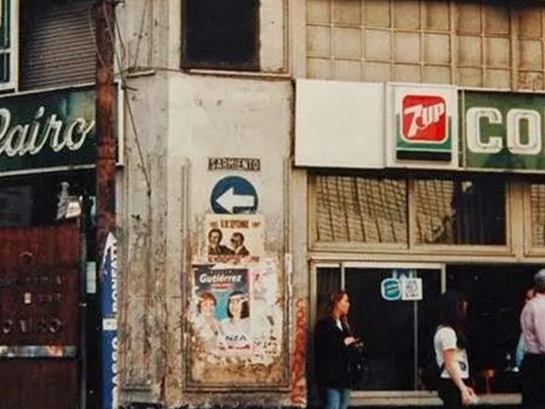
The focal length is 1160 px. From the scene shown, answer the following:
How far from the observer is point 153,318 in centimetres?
1218

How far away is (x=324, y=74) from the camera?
13.0 meters

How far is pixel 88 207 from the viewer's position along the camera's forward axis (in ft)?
41.2

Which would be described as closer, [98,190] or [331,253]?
[98,190]

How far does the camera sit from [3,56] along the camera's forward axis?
13357 mm

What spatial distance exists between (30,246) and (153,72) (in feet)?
8.26

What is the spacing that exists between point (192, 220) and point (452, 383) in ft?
10.5

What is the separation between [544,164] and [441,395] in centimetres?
337

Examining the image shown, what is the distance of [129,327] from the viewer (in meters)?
12.3

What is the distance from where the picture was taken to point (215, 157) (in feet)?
40.4

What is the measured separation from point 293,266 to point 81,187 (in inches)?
101

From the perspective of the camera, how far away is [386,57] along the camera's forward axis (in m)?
13.3

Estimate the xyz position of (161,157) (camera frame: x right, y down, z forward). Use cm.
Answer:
(-117, -49, 1221)

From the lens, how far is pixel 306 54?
12.9 metres

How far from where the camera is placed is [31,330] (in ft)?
42.8

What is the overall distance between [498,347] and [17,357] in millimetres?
5439

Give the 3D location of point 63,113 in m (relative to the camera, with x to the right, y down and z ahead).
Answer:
(-2.28, -1.00, 12.61)

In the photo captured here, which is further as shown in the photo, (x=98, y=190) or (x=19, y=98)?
(x=19, y=98)

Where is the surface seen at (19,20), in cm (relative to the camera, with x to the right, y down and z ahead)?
(-295, -215, 1347)

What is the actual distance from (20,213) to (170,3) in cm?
309
